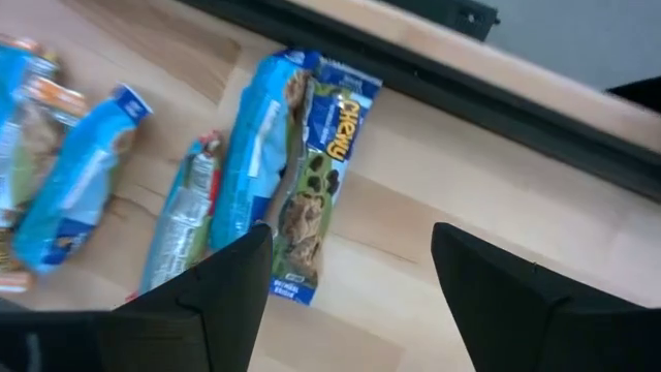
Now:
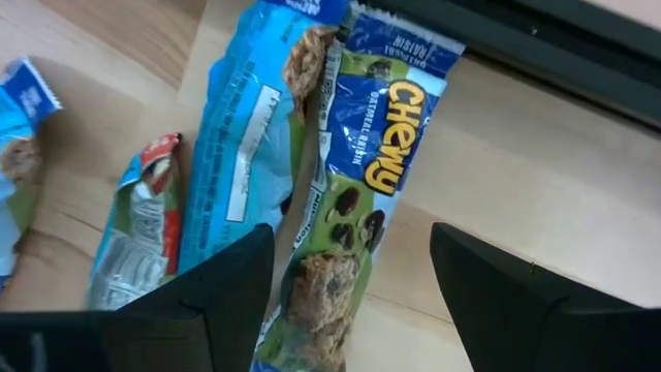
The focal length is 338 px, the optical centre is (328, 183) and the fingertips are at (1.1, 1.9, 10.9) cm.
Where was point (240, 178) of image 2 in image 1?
[256, 153]
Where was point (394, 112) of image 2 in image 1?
[343, 115]
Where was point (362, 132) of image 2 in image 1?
[325, 126]
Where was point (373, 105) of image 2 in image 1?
[331, 112]
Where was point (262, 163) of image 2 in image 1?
[270, 145]
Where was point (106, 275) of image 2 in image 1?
[171, 212]
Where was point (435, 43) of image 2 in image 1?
[366, 80]
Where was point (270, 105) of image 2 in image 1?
[275, 111]
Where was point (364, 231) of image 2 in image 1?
[326, 181]
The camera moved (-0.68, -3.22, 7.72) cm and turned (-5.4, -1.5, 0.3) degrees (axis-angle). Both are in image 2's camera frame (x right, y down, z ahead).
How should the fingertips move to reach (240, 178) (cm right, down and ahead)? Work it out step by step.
Same point in image 1: (256, 153)
Lens distortion: small
With the camera's turn undone = (256, 153) rotated by (5.4, 1.5, -0.3) degrees = (264, 121)
Disparity in y = 121 - 178 = -57 px
Pixels from centre = 121 - 183 = -62 px
Depth = (focal length · move down - pixels from centre · move ahead) / disparity = (338 · (-3.22) - (-62) · 7.72) / (-57) = (-1088.36 - (-478.64)) / (-57) = -609.72 / (-57) = 10.7 cm
Right of the camera = (x - centre x) · depth / focal length = (240 - 328) · 10.7 / 338 = -2.8 cm
Down from the camera = (y - centre y) · depth / focal length = (178 - 183) · 10.7 / 338 = -0.2 cm
Offset = (right, down, depth) - fingertips = (-2.8, -0.2, 10.7) - (1.1, 1.9, 10.9) = (-3.9, -2.1, -0.2) cm
Between the fingers? no
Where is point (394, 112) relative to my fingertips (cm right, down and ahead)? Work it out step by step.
Same point in image 1: (343, 115)
Lens distortion: small
With the camera's turn undone = (343, 115) rotated by (5.4, 1.5, -0.3) degrees = (352, 81)
Disparity in x = 352 - 394 = -42 px
Pixels from centre = 352 - 328 = 24 px
Depth = (focal length · move right - pixels from centre · move ahead) / disparity = (338 · (-0.68) - 24 · 7.72) / (-42) = (-229.84 - 185.28) / (-42) = -415.12 / (-42) = 9.9 cm
Right of the camera = (x - centre x) · depth / focal length = (394 - 328) · 9.9 / 338 = 1.9 cm
Down from the camera = (y - centre y) · depth / focal length = (112 - 183) · 9.9 / 338 = -2.1 cm
Offset = (right, down, depth) - fingertips = (1.9, -2.1, 9.9) - (1.1, 1.9, 10.9) = (0.8, -4.0, -1.0) cm
Between the fingers? no
